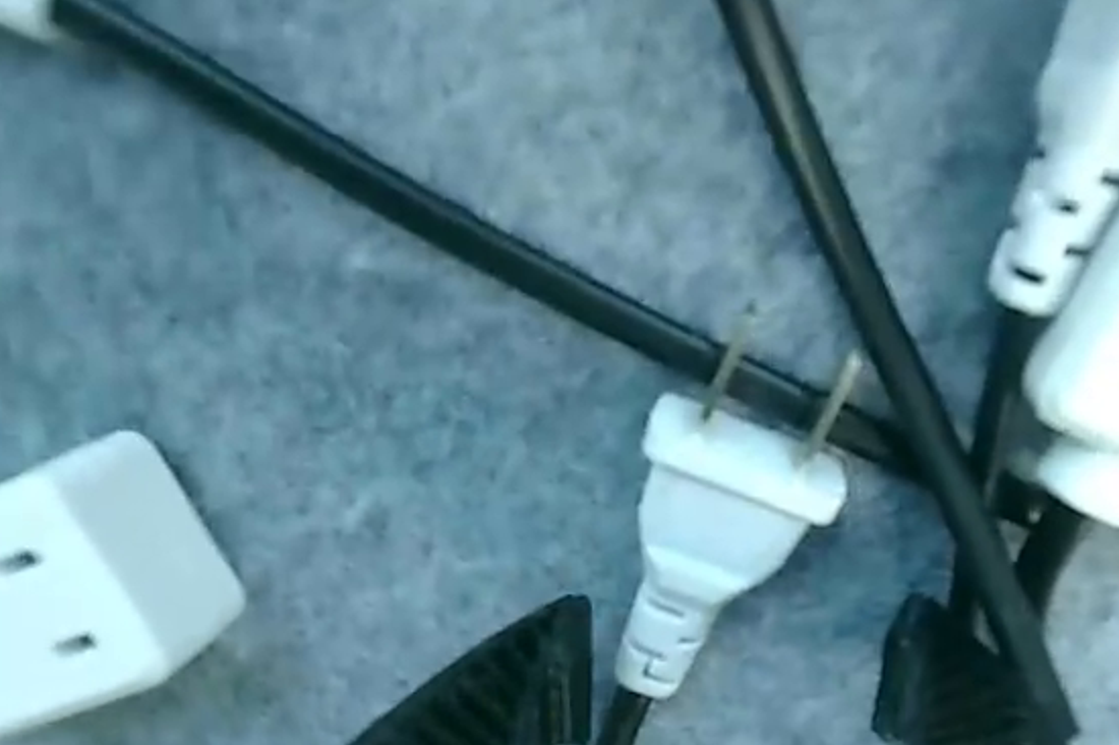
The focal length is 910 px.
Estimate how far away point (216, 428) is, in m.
0.121
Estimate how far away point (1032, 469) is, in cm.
10.6
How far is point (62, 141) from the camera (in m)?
0.109
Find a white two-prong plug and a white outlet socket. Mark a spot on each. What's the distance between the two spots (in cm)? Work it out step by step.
White two-prong plug: pixel (733, 495), depth ≈ 10.2 cm
White outlet socket: pixel (92, 575), depth ≈ 10.8 cm
Gap in the image plane ≈ 7.5 cm
Depth gap = 10.8 - 10.2 = 0.6 cm
Distance = √(gap in the image plane² + depth gap²) = √(7.5² + 0.6²) = 7.5 cm
